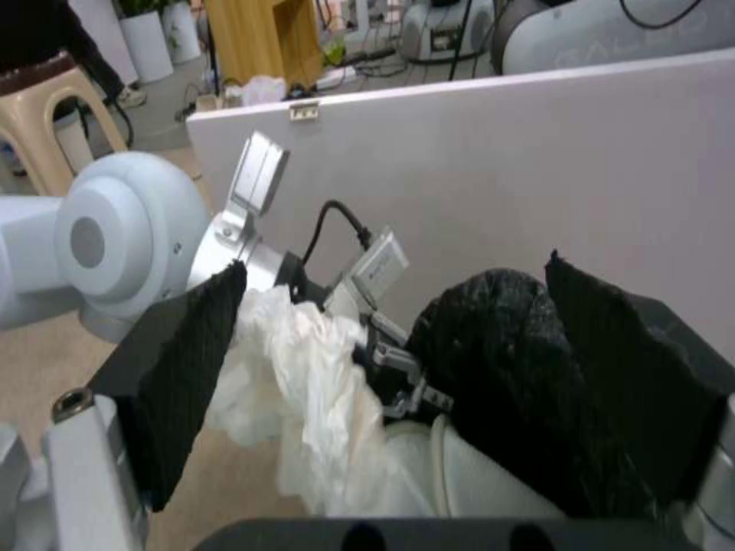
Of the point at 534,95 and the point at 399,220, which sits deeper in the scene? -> the point at 399,220
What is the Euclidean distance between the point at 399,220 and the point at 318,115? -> 17.3 cm
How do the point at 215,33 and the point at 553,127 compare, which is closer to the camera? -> the point at 553,127
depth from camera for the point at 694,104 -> 45.9 cm
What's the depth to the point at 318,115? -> 55.8 cm
